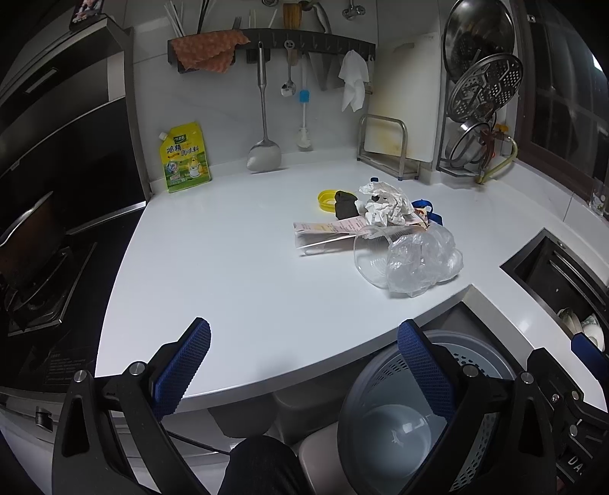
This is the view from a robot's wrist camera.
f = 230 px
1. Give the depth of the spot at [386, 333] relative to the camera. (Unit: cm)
It's 22.0 centimetres away.
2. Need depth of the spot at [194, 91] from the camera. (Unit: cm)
45.3 centimetres.
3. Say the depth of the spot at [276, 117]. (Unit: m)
Its depth is about 0.584 metres.
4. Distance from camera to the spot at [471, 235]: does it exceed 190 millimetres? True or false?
true
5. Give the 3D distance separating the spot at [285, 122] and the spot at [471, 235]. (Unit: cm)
About 56.7 centimetres, straight-line.
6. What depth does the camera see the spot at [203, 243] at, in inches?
Maybe 13.8 inches.
